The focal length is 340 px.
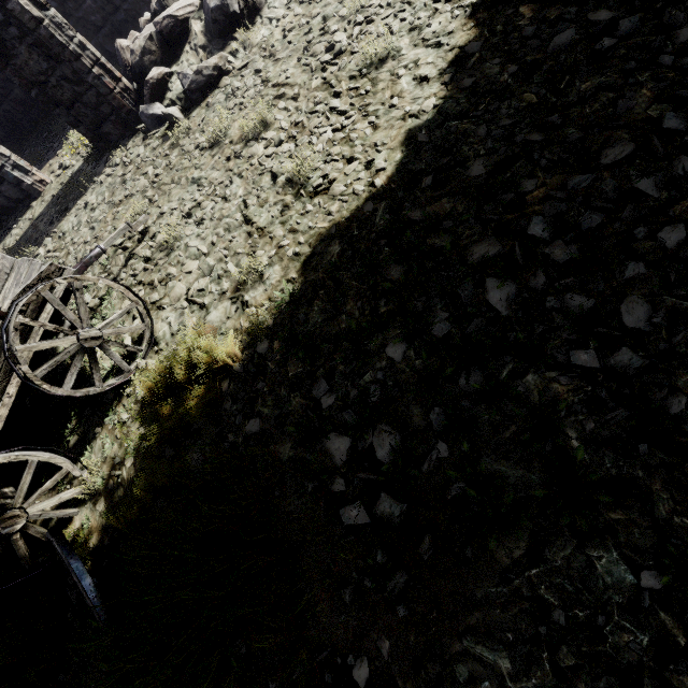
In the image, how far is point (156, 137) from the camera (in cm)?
576

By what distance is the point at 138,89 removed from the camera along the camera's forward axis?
6.12m

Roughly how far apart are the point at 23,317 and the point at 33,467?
1.40 meters

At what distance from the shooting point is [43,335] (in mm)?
3537

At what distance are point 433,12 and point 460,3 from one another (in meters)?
0.29

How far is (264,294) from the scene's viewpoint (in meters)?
3.39

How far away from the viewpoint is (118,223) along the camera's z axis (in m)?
5.25

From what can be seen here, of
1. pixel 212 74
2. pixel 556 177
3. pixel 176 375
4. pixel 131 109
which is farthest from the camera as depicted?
pixel 131 109

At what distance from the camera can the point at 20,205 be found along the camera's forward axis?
23.9 feet

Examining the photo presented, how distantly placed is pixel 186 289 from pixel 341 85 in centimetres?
303

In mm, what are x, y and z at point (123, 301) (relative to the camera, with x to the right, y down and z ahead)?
(-2852, -548, 4441)

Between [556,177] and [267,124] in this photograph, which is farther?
[267,124]

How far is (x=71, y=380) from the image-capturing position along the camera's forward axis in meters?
3.33

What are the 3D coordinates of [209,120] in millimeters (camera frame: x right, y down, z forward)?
(-2036, -3366, 5191)

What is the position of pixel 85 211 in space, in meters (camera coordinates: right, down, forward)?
(-4.44, -2.28, 5.90)

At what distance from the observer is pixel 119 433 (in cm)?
360

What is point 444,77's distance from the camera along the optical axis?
132 inches

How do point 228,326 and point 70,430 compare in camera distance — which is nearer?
point 228,326

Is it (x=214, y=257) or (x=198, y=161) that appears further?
(x=198, y=161)

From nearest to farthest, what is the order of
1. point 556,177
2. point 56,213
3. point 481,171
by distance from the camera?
point 556,177
point 481,171
point 56,213

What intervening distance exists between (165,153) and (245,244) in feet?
9.64

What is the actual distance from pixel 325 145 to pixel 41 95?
543 cm

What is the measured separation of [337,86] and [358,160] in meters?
1.42
